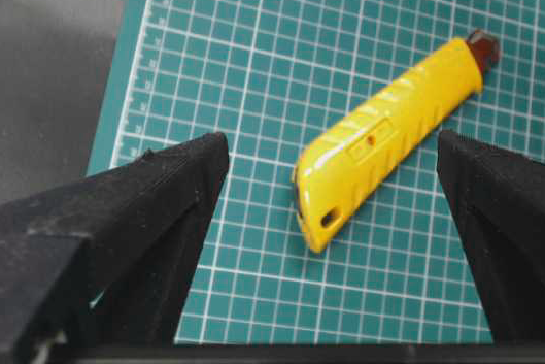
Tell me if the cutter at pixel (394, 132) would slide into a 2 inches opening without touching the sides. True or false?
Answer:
True.
